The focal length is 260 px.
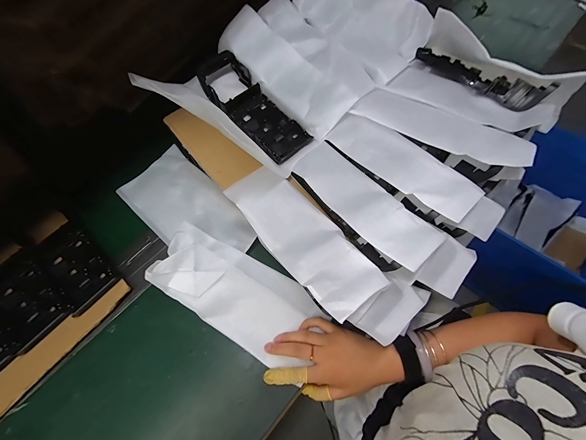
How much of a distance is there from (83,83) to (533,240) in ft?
4.949

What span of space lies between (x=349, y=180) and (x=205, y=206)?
9.65 inches

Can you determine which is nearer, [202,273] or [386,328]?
[386,328]

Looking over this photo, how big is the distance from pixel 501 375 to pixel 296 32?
0.566m

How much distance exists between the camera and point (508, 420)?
18.8 centimetres

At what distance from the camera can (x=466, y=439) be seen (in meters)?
0.198

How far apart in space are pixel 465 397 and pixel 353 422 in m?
0.293

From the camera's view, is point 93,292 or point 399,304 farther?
point 93,292

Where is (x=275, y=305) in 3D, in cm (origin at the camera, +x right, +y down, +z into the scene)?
(-2.5, 12.1, 36.7)

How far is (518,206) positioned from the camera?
110.2 cm

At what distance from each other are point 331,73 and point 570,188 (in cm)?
117.1

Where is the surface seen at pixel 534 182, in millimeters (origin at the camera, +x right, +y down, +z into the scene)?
(1021, -159, 1097)

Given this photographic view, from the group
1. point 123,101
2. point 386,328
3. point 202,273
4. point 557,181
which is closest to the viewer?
point 386,328

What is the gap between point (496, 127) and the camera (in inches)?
15.69

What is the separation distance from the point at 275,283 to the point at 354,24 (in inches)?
20.16

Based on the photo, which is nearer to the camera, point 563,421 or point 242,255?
point 563,421

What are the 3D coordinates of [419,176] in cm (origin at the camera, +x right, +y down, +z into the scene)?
(18.1, -6.2, 37.1)

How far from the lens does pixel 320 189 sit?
37.5 cm

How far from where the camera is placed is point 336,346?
1.109ft

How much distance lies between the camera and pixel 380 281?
0.991 ft

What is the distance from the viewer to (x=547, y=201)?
106.0cm

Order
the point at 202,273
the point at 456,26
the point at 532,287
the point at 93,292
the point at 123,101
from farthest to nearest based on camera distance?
1. the point at 532,287
2. the point at 123,101
3. the point at 456,26
4. the point at 93,292
5. the point at 202,273

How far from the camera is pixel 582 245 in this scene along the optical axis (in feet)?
3.379
